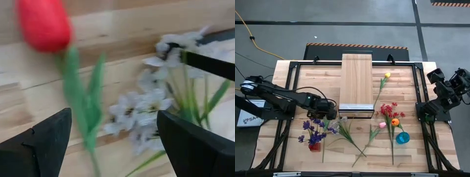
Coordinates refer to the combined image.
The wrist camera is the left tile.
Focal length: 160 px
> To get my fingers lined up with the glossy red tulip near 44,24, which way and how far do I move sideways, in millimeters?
Looks like 49 mm left.
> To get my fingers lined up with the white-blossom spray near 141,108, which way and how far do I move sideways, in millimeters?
Looks like 26 mm right.
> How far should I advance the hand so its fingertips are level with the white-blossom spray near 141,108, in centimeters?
The white-blossom spray near 141,108: 3.6 cm.
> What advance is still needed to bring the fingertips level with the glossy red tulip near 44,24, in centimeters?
About 1.7 cm, forward only.
